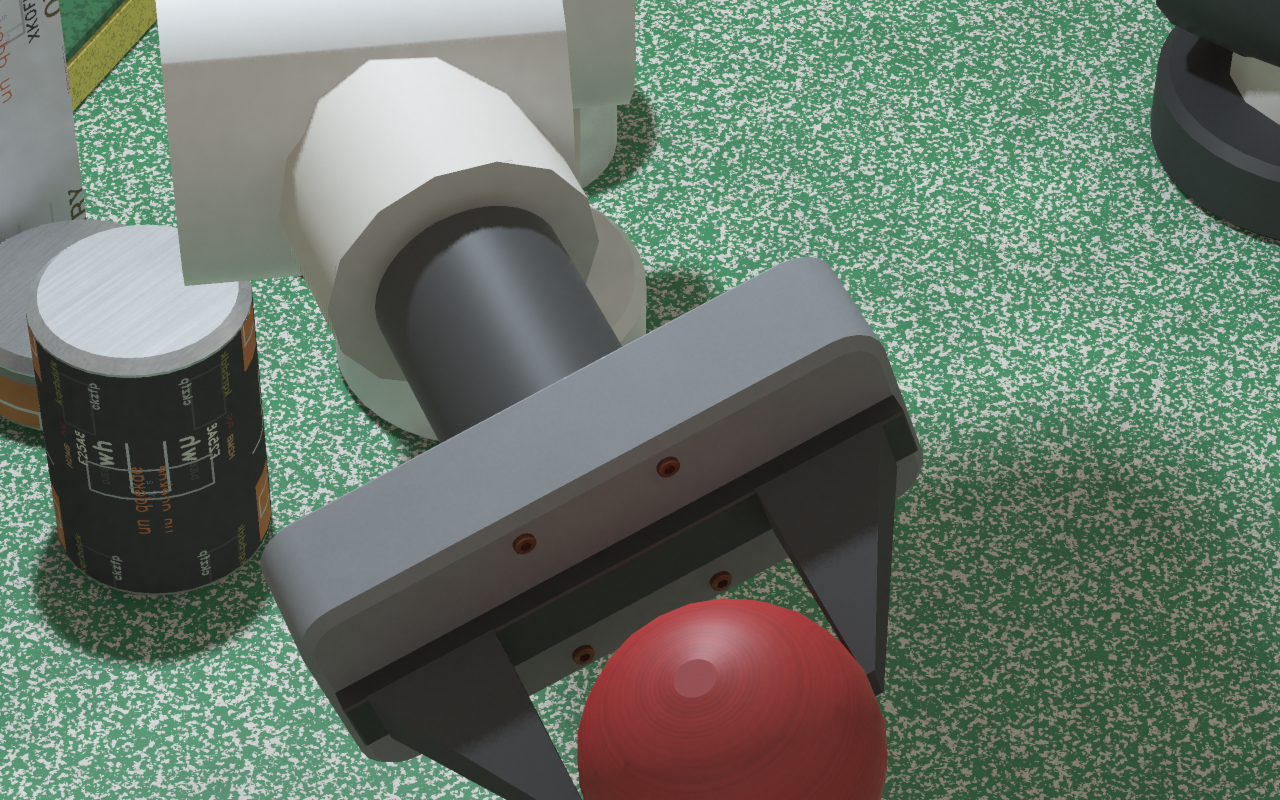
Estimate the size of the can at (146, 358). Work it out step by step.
True size ≈ 12.6 cm
Endpoints: (128, 226), (180, 592)
Apparent size = √((180 − 128)² + (592 − 226)²) = 370 px
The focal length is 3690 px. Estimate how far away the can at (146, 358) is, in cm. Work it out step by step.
Depth = focal length × true size ÷ apparent size = 3690 × 12.6 ÷ 370 = 125.7 cm
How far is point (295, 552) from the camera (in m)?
0.775
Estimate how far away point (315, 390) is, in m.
1.336
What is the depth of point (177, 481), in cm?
122.1
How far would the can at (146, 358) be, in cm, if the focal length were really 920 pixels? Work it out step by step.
Depth = focal length × true size ÷ apparent size = 920 × 12.6 ÷ 370 = 31.3 cm
